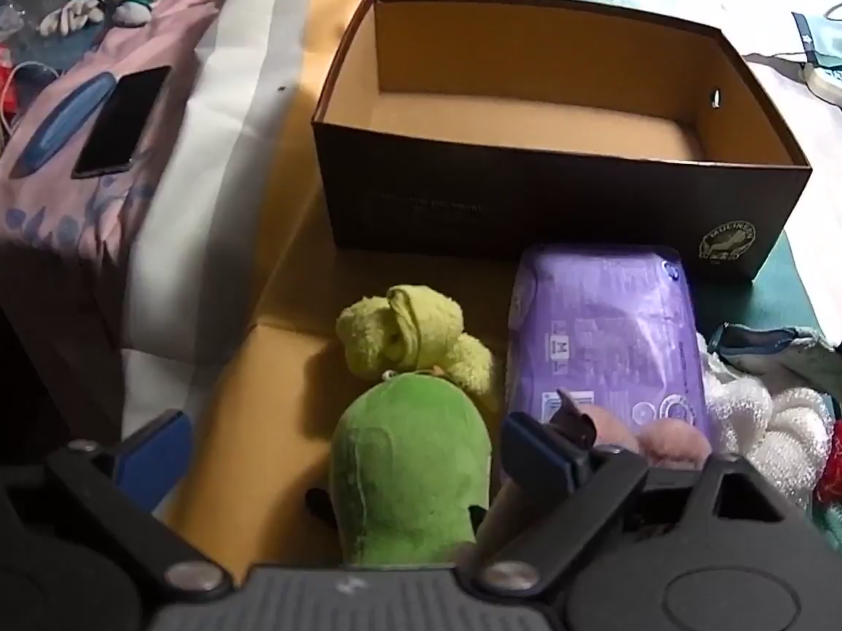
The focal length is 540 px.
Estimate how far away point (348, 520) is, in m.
0.221
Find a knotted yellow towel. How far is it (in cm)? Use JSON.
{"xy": [412, 330], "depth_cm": 27.2}
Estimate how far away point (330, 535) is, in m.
0.266
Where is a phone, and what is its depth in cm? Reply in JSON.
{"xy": [110, 146], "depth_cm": 51.9}
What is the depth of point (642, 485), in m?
0.084
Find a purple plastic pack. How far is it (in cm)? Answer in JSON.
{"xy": [598, 320], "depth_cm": 25.8}
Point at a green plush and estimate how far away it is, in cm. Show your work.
Position in the image: (412, 444)
Edges: (330, 469), (489, 469)
Apparent span = 489 - 330 = 159 px
True span: about 7.1 cm
Distance = focal length * true span / apparent span = 540 * 7.1 / 159 = 24.1 cm
